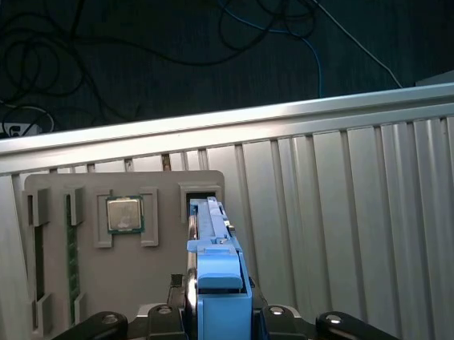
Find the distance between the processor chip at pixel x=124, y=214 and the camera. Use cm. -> 32.1 centimeters
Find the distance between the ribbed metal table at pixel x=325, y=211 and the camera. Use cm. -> 35.4 centimeters
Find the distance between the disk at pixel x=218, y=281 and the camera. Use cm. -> 11.5 centimeters
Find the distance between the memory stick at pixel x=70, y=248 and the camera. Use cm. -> 31.6 centimeters
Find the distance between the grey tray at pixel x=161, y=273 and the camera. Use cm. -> 33.4 centimeters
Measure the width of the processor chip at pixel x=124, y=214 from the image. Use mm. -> 36 millimeters
